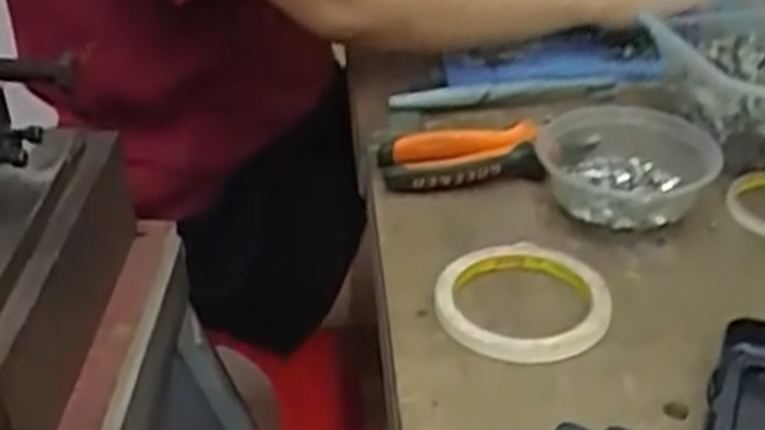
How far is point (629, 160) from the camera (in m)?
0.620
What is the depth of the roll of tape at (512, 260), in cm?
56.1
